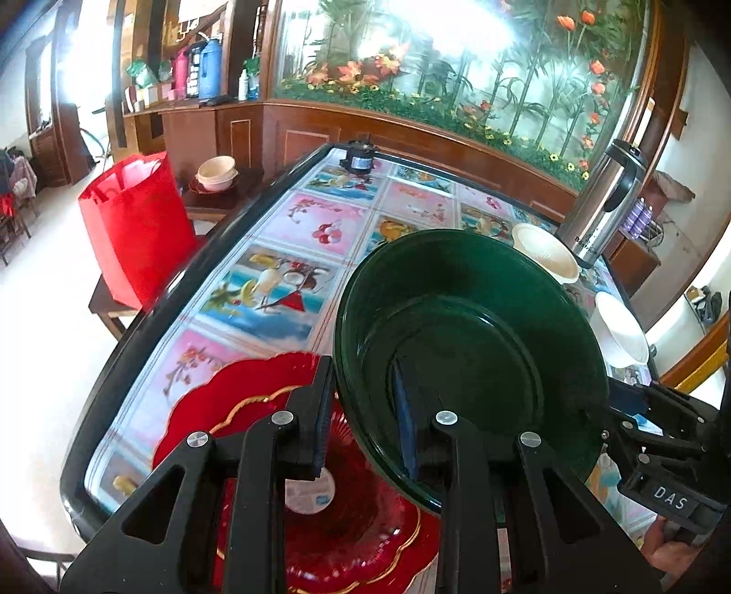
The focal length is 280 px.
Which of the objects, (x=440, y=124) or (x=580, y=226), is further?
(x=440, y=124)

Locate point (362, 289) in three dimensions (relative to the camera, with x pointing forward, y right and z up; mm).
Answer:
(135, 0, 4)

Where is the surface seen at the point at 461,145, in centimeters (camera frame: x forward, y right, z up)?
(107.0, 44.5, 68.9)

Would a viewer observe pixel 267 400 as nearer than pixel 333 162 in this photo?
Yes

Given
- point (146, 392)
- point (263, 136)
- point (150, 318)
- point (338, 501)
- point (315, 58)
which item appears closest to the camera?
point (338, 501)

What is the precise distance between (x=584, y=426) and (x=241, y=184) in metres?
1.14

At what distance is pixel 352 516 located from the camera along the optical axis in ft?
0.54

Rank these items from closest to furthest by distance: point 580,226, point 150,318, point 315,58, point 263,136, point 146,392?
point 146,392 → point 150,318 → point 580,226 → point 315,58 → point 263,136

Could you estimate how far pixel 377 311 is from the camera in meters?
0.17

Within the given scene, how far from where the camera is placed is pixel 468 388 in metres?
0.17

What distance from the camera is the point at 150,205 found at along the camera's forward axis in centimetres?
42.5

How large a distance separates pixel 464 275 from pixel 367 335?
8.5cm

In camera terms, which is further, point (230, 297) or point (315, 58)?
point (315, 58)

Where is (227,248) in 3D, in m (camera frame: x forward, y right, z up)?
(0.332, -0.175, 0.066)

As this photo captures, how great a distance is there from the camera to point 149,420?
0.586 ft

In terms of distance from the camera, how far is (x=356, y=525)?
160mm

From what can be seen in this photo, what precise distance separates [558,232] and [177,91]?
78.76 inches

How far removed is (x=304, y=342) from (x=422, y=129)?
1171 millimetres

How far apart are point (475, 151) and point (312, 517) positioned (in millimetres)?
1349

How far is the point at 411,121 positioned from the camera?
1.07m

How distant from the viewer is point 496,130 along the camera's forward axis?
1.03m

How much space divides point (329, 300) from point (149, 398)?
216mm

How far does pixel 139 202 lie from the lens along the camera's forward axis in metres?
0.39
